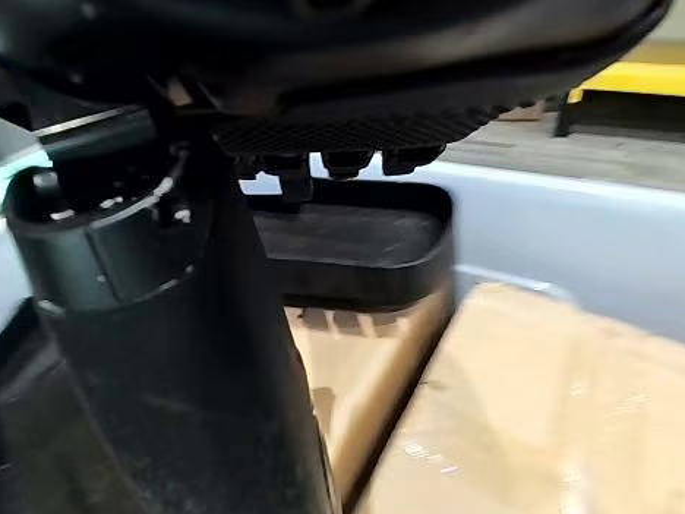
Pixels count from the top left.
How long would a straight line from the surface at x=392, y=230 to the surface at x=438, y=454 be? 16.5 cm
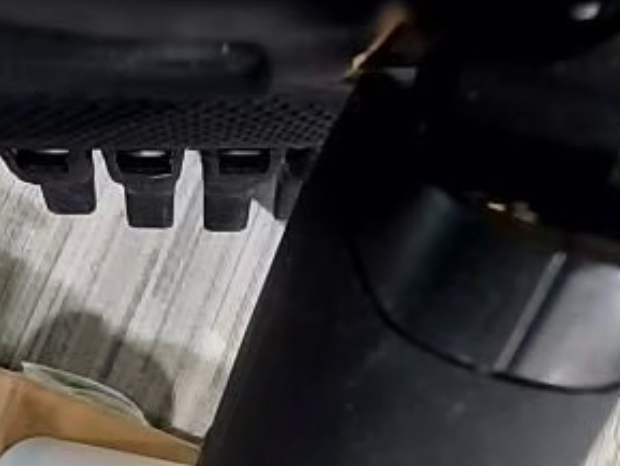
How long would a straight line from the surface at x=400, y=301 to the surface at x=380, y=237 be? 0.6 cm
